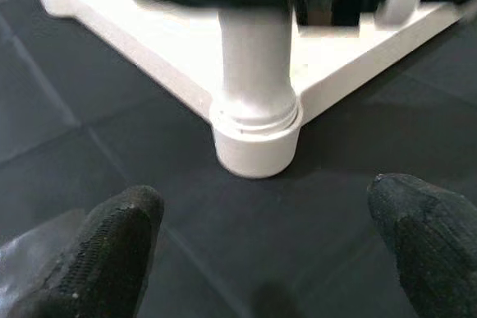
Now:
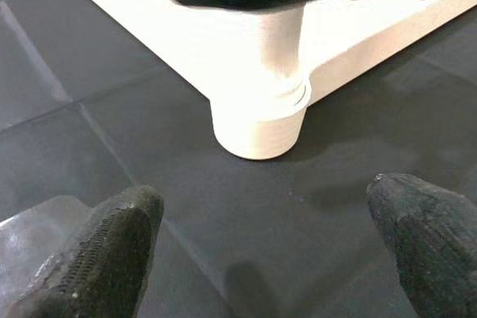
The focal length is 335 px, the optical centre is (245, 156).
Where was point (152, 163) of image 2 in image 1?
[155, 179]
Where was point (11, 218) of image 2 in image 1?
[29, 232]
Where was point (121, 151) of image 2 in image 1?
[127, 169]
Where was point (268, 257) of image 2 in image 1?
[261, 258]
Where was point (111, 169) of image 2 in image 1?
[118, 185]
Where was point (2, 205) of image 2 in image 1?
[21, 220]
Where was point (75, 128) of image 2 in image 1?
[85, 150]
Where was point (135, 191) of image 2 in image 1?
on the gripper
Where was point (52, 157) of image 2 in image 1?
[65, 176]
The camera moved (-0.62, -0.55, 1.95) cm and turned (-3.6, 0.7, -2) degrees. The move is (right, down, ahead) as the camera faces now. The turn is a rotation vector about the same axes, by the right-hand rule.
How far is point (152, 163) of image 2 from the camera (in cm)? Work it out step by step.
In image 1: (155, 179)
Lens distortion: small
Corrected for the turn = (155, 179) rotated by (3.6, -0.7, 2) degrees = (150, 155)
Shift in y = 155 - 163 = -8 px, too small to triangulate
Depth by eye ≈ 19.9 cm
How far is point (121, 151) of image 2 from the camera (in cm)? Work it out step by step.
In image 1: (127, 169)
Lens distortion: small
Corrected for the turn = (127, 169) rotated by (3.6, -0.7, 2) degrees = (122, 144)
Shift in y = 144 - 151 = -7 px, too small to triangulate
Depth by eye ≈ 20.7 cm
